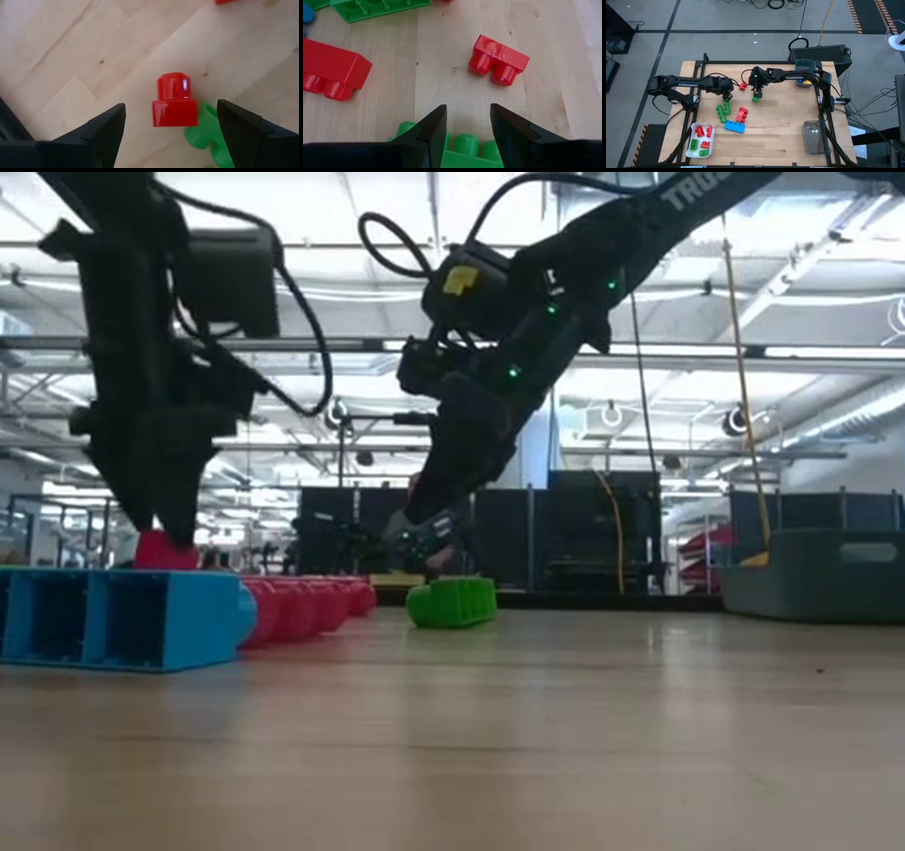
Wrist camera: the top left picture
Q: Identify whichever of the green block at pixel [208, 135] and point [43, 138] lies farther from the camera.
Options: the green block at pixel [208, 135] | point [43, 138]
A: point [43, 138]
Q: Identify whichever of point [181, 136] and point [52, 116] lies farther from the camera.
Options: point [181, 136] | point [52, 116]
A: point [52, 116]
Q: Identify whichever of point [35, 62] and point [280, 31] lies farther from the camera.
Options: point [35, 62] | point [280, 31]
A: point [35, 62]
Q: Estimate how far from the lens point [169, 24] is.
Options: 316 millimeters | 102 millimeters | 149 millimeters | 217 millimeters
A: 149 millimeters
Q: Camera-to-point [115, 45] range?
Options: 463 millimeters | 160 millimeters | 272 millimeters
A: 160 millimeters
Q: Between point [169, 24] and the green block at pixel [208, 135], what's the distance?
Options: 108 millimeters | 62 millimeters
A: 108 millimeters
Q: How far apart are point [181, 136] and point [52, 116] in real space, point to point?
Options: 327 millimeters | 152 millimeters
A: 152 millimeters
